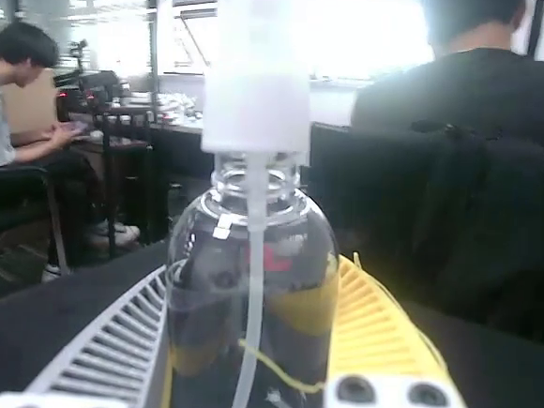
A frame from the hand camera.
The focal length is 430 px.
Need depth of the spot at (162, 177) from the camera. 2.2m
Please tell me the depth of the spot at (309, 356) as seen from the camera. 0.1m
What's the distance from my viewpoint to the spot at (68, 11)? 2.6m
